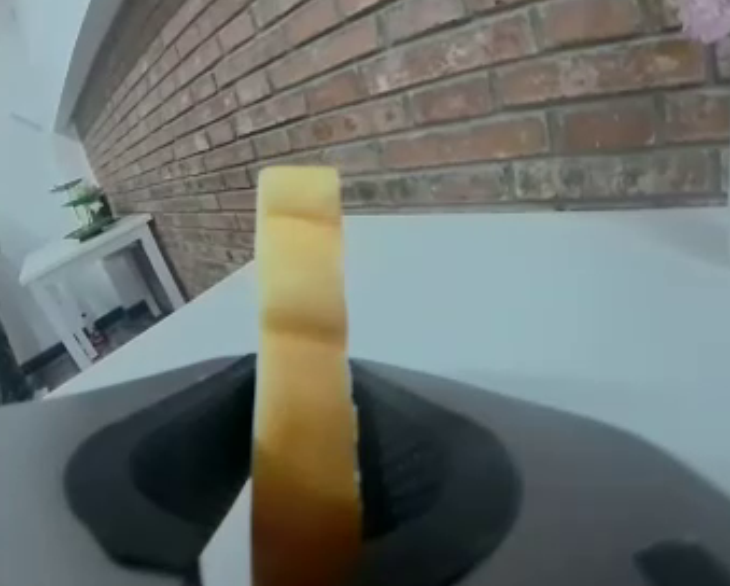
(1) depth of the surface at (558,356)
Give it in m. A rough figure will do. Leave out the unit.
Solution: 0.24
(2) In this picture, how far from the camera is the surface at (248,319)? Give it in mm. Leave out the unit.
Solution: 368
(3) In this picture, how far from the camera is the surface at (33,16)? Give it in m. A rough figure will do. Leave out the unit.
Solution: 0.63
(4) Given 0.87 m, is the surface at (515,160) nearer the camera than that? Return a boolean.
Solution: true
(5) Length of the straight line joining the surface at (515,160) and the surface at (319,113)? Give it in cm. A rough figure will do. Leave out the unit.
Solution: 31
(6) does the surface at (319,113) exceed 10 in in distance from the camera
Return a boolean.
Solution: true
